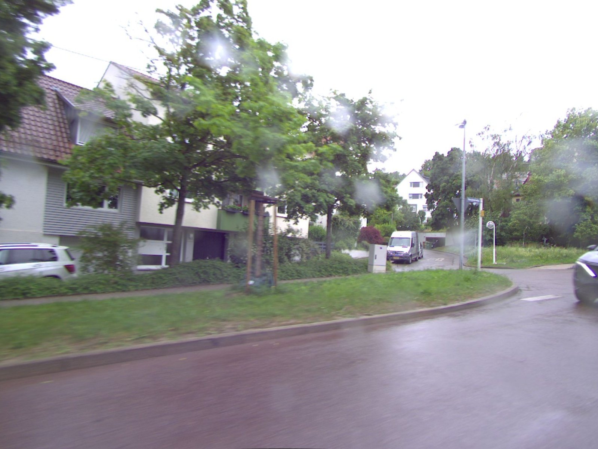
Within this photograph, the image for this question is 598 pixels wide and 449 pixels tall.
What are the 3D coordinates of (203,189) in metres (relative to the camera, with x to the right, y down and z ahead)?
(-3.42, -1.18, 12.97)

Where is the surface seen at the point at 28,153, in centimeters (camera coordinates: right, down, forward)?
(-1024, -257, 1351)

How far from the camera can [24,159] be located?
45.5ft

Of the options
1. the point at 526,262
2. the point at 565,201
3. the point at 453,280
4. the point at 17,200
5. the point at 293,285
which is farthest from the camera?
the point at 565,201

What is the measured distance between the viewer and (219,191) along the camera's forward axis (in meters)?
12.6

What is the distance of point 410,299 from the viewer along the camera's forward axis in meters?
7.13

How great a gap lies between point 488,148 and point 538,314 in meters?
43.4

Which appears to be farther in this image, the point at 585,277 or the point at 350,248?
the point at 350,248

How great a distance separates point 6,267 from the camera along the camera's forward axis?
34.0ft

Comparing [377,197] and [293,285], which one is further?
[377,197]

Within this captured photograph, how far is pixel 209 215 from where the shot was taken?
20.2 m

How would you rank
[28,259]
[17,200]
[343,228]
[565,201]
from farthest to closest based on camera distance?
[565,201] > [343,228] > [17,200] > [28,259]

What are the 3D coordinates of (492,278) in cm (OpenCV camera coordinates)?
(513, 139, 1001)

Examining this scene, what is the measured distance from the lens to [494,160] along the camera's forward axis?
1840 inches

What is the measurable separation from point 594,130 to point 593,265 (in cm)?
3475

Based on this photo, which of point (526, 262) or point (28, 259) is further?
point (526, 262)

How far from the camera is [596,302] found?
8.27 metres

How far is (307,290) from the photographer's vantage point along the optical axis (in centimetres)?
736

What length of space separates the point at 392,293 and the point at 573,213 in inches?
1514

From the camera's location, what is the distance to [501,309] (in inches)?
279

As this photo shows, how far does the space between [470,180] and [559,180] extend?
1954 centimetres

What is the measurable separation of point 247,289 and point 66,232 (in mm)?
12417

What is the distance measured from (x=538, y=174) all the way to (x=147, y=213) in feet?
116
